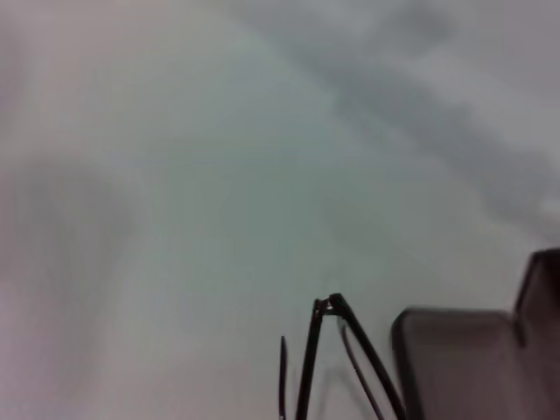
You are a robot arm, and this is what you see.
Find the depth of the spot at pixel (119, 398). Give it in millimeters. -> 210
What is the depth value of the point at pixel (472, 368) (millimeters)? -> 254
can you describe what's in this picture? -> it's a blurry view of a mostly empty, pale grey-green surface with some darker smudges or shadows. thin black bent pieces stick up from the bottom edge, and a dark greyish-brown shape fills the bottom right corner.
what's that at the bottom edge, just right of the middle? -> it looks like thin black strips bent to a point, but i can't say for sure what they belong to.
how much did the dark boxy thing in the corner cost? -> can't tell from the photo
